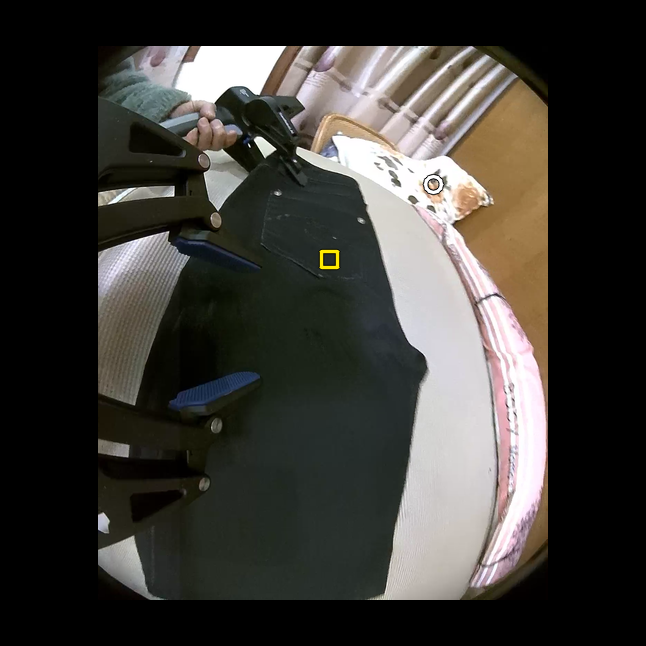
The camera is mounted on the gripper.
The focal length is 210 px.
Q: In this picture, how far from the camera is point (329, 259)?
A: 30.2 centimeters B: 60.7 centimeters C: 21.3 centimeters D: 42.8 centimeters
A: C: 21.3 centimeters
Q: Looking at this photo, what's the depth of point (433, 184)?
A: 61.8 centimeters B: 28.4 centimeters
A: A: 61.8 centimeters
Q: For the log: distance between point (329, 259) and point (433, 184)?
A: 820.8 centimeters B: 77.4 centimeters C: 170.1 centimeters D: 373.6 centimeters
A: B: 77.4 centimeters
